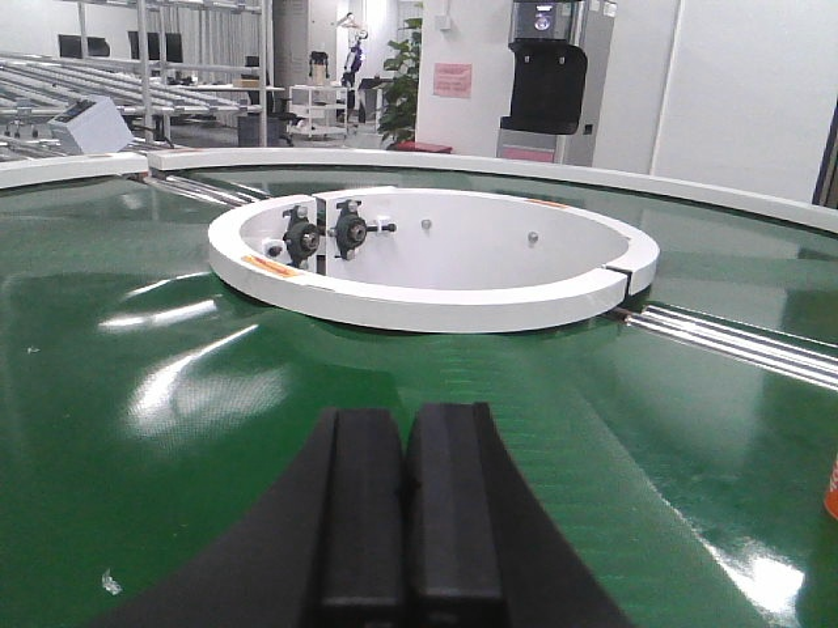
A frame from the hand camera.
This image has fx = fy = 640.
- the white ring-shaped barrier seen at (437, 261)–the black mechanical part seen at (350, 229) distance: 18.8 cm
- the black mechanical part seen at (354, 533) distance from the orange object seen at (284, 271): 58.7 cm
